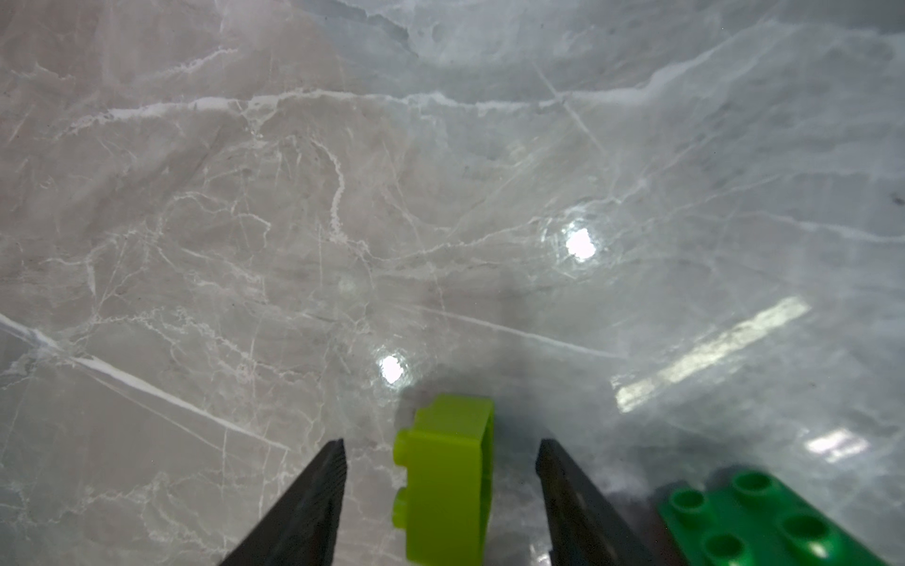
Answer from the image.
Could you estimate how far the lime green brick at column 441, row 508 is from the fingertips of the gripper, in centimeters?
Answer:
1.3 centimetres
